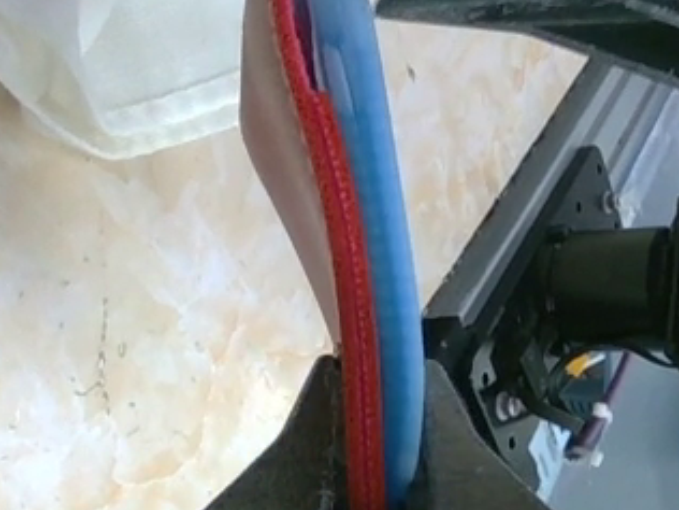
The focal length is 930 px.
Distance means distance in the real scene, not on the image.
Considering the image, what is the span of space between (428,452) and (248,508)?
22 mm

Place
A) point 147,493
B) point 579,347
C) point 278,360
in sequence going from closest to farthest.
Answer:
point 147,493
point 278,360
point 579,347

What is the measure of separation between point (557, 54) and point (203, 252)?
30.3cm

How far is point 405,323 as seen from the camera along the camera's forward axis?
0.09 metres

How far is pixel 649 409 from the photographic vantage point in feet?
2.02

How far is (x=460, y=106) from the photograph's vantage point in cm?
42.8

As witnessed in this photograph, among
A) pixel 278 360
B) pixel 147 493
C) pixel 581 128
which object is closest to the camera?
pixel 147 493

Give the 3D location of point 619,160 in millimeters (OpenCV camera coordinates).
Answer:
(178, -60, 579)

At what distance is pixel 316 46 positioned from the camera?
0.09 metres

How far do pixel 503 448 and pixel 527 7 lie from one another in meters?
0.32

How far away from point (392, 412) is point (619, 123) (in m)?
0.53

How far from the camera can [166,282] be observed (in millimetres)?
281

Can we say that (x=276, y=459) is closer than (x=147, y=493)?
Yes

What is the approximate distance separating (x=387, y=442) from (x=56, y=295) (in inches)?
6.97

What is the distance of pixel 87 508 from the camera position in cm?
25.5

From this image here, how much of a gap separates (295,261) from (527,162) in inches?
7.99

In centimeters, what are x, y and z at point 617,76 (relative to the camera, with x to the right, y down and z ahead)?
(18.0, -11.5, 59.1)

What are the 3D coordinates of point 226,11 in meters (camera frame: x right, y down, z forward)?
(-0.034, -0.073, 0.283)

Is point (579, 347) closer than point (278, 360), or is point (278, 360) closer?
point (278, 360)

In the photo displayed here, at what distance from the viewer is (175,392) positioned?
0.924 ft

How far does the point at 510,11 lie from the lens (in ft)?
0.49

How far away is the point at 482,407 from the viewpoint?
416 mm
